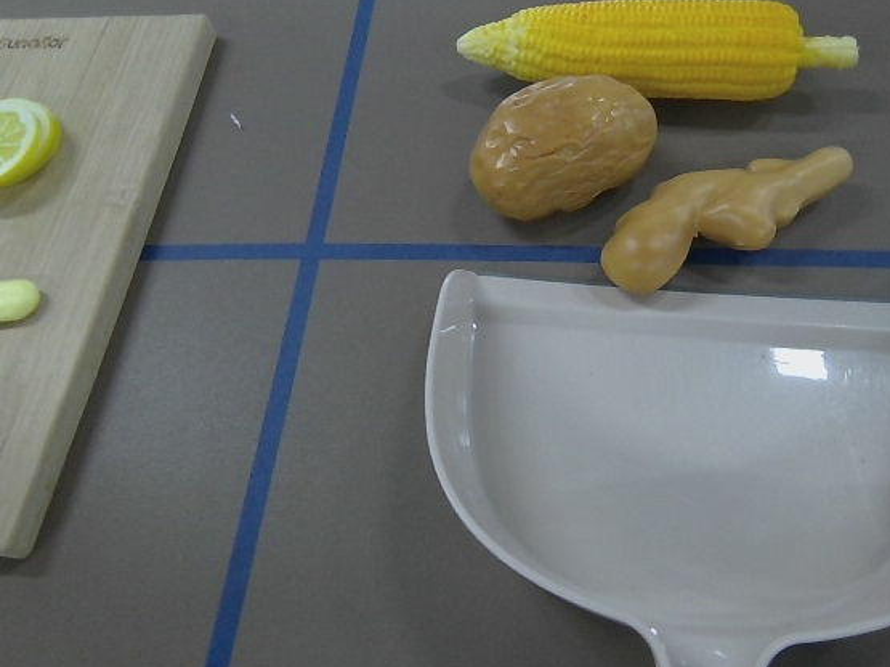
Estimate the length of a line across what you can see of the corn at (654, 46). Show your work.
True size ≈ 21.1 cm
Edges: (457, 41), (856, 53)
Size in the image = √((856 − 457)² + (53 − 41)²) = 399 px
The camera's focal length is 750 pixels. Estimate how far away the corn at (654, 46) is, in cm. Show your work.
Distance from the camera = focal length × true size ÷ size in the image = 750 × 21.1 ÷ 399 = 39.7 cm
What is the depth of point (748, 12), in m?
0.378
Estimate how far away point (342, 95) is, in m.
0.440
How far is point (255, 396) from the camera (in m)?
0.355
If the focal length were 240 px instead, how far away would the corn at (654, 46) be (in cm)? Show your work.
Distance from the camera = focal length × true size ÷ size in the image = 240 × 21.1 ÷ 399 = 12.7 cm
